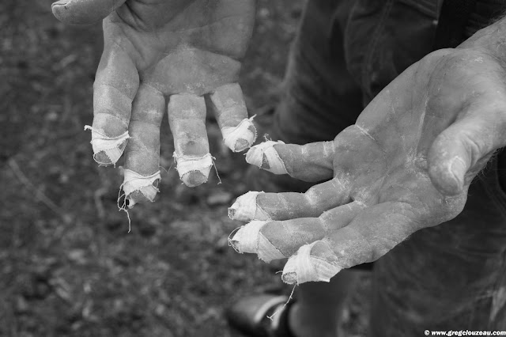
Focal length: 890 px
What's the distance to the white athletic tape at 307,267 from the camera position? Roughly 0.442 metres
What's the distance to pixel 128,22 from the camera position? Roughly 0.539 metres
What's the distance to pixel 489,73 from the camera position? Roughly 0.443 metres
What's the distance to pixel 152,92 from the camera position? Roughly 0.529 metres
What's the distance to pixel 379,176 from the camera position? Roughly 0.481 metres
